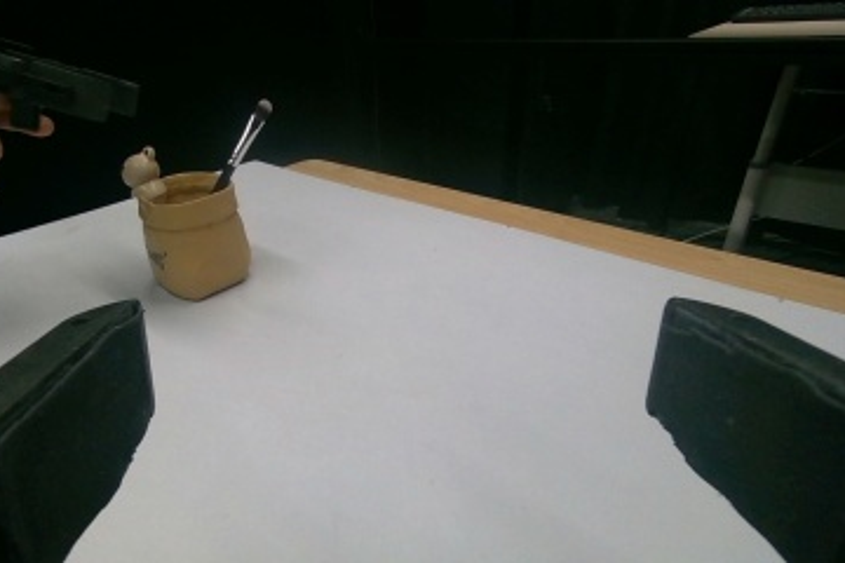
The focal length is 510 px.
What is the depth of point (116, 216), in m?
0.559
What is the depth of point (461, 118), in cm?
153.5
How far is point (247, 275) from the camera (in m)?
0.413
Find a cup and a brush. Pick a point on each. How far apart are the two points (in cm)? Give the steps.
Cup: pixel (191, 219), depth: about 35.3 cm
Brush: pixel (226, 177), depth: about 38.7 cm
Offset across the image: about 4.0 cm
Depth offset = 38.7 - 35.3 = 3.4 cm
Distance = sqrt(offset across the image^2 + depth offset^2) = sqrt(4.0^2 + 3.4^2) = 5.2 cm
